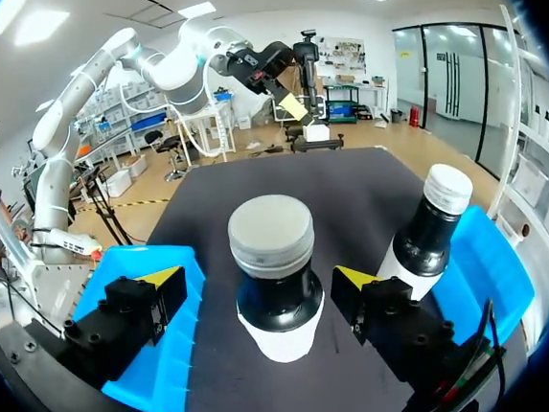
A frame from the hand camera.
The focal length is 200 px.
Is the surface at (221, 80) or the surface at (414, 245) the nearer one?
The surface at (414, 245) is nearer the lens.
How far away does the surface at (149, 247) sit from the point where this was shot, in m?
Depth: 0.25 m.
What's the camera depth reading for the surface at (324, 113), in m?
The camera is 3.46 m from the surface at (324, 113).
